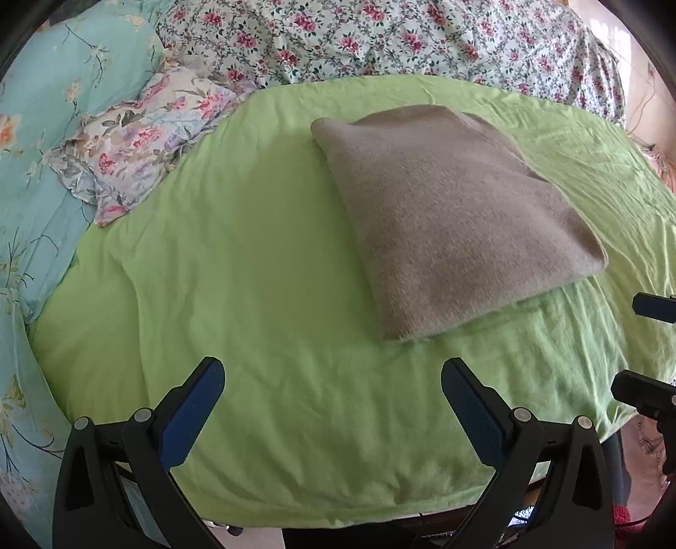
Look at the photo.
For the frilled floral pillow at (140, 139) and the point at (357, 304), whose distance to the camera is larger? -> frilled floral pillow at (140, 139)
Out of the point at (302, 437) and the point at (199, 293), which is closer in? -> point at (302, 437)
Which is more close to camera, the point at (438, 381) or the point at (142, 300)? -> point at (438, 381)
